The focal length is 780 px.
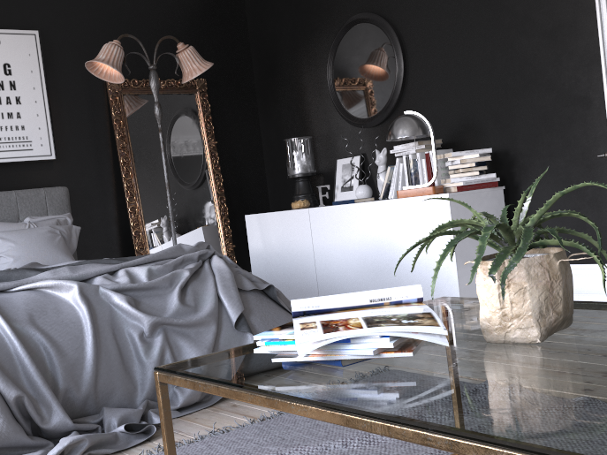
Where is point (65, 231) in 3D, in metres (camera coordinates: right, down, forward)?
(-1.81, 0.03, 5.95)

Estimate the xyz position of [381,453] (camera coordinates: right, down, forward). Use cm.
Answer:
(28, 82, 281)

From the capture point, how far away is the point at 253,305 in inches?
167

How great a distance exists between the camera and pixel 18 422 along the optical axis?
10.9ft

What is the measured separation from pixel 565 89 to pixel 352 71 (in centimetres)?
201

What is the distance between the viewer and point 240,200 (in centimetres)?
757

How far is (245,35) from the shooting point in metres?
7.69

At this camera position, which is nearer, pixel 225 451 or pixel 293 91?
pixel 225 451

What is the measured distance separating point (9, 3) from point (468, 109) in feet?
12.3

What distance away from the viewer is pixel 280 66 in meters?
7.38

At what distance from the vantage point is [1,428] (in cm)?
318

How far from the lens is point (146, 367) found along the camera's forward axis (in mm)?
3758

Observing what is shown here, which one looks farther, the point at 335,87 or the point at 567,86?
the point at 335,87

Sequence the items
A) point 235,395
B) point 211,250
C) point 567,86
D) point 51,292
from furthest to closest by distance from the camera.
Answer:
1. point 567,86
2. point 211,250
3. point 51,292
4. point 235,395

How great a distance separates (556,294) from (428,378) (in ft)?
1.32

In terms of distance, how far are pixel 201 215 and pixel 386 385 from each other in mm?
5739

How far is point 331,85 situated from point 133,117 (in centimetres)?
175

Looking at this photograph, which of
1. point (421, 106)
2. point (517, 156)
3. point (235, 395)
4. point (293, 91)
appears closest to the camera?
point (235, 395)

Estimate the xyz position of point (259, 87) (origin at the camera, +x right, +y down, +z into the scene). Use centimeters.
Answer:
(-43, -136, 768)

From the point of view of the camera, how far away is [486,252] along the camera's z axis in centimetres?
525

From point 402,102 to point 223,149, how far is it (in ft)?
6.64

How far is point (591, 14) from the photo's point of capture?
15.9ft

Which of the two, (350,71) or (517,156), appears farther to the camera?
(350,71)
